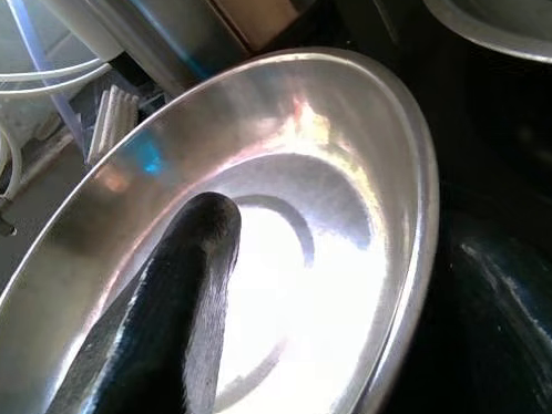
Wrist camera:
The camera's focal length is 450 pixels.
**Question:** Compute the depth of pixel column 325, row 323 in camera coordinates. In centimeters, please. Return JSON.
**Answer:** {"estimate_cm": 12.8}

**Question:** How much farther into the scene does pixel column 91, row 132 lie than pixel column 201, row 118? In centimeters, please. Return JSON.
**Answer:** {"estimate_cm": 16.1}

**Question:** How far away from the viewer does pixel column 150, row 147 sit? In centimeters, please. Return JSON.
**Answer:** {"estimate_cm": 21.5}

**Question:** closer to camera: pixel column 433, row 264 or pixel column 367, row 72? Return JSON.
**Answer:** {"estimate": "pixel column 433, row 264"}

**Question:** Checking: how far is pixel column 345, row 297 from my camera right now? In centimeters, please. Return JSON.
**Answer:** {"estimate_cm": 12.8}

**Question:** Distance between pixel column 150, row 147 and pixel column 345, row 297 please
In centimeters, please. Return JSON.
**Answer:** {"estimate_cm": 13.1}

